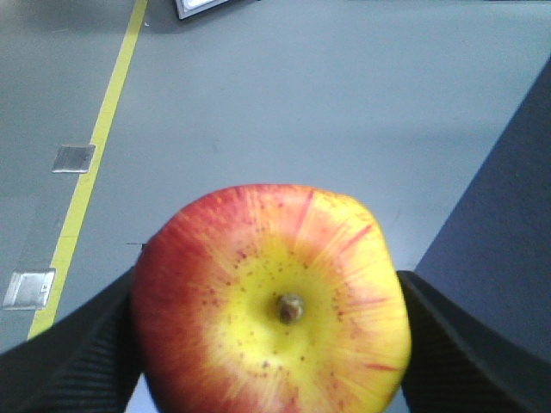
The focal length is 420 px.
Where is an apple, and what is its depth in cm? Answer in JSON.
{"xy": [269, 307], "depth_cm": 10.2}
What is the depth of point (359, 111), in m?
1.480
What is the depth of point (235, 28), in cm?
174.7
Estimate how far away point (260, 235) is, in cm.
10.4
